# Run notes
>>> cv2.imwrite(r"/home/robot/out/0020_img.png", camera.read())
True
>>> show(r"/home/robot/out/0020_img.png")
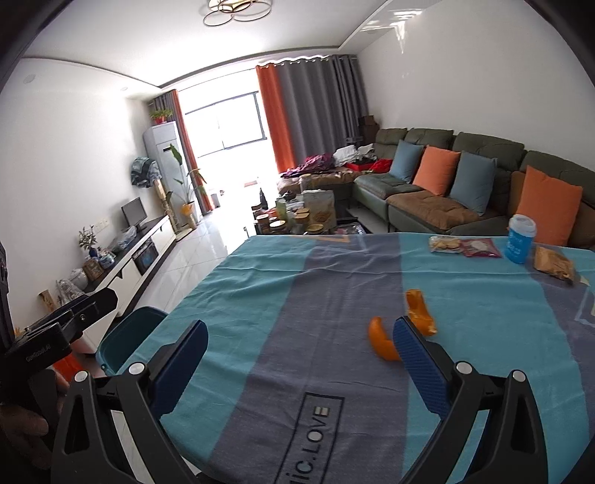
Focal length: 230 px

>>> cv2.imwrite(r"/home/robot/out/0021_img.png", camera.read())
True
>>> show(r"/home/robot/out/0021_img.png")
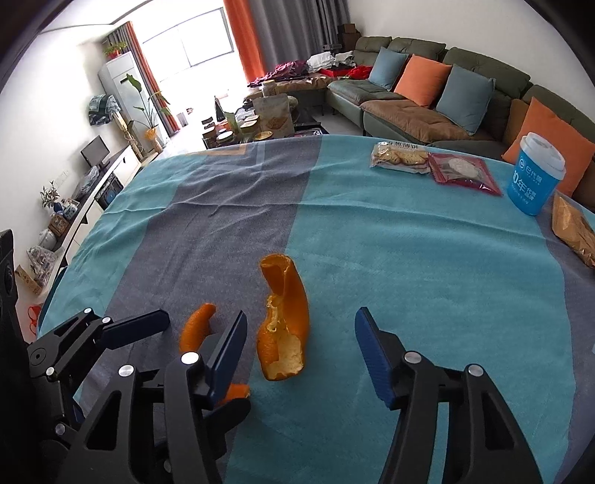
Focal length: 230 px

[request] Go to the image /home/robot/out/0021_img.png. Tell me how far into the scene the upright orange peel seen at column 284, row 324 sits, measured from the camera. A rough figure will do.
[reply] About 118 millimeters
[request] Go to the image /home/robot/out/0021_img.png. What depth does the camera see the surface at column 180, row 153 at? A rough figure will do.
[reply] About 2276 millimeters
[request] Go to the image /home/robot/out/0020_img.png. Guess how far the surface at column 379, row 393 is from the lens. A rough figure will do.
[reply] About 182 millimeters
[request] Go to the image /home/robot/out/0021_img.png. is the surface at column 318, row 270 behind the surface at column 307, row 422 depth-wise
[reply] Yes
